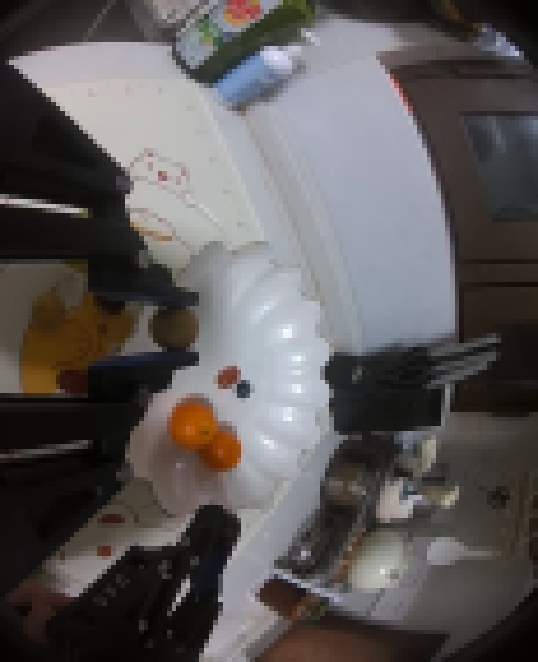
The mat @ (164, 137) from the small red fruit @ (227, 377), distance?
About 11.7 in.
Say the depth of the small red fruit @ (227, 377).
About 10.8 in.
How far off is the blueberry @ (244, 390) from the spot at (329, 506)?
About 16.9 in.
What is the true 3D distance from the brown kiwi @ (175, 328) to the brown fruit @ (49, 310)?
About 4.8 in.
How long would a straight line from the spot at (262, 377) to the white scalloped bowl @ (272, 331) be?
About 2.5 in.
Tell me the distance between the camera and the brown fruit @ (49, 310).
About 5.5 in.
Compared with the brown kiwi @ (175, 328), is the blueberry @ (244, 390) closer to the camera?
No.
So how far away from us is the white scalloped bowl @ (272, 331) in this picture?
About 12.9 in.
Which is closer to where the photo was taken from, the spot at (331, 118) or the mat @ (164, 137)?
The mat @ (164, 137).
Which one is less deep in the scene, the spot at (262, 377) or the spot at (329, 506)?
The spot at (262, 377).
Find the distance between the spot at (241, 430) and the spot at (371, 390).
About 9.2 in.
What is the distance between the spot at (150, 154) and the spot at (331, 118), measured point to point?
About 10.5 in.
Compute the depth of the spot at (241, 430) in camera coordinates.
About 11.8 in.
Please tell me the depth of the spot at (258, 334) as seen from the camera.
About 12.7 in.
